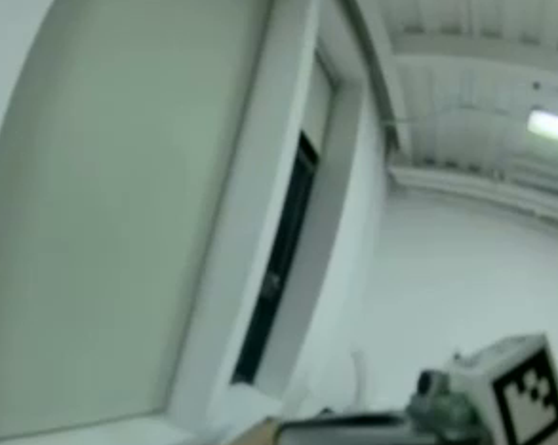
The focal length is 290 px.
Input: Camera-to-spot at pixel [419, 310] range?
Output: 2802mm
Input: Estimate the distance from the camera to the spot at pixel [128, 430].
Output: 695mm
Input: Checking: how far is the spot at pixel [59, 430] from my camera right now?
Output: 517mm
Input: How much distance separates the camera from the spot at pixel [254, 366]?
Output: 1707mm
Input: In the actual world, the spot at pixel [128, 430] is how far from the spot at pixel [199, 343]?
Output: 423mm
